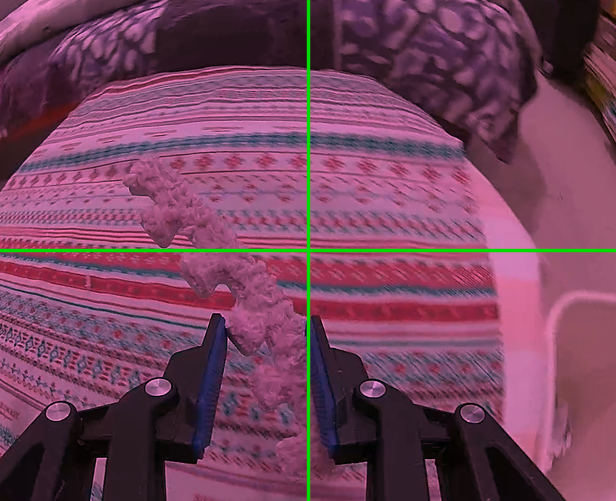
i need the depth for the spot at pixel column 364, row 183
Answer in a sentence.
It's roughly 26.5 centimetres from the lens.
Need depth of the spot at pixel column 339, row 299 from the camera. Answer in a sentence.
I'd estimate 22.0 centimetres.
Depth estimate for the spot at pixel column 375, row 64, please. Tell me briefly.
About 38.4 centimetres.
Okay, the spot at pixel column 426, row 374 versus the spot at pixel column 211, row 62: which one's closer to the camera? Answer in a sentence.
It looks like the spot at pixel column 426, row 374 is nearer.
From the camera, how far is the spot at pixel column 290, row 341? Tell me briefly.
Maybe 11.9 centimetres.
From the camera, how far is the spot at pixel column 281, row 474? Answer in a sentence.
That's 16.4 centimetres.
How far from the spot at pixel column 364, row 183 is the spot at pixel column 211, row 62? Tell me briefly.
30.8 centimetres
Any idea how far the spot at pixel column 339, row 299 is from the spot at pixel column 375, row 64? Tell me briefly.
~32.8 centimetres
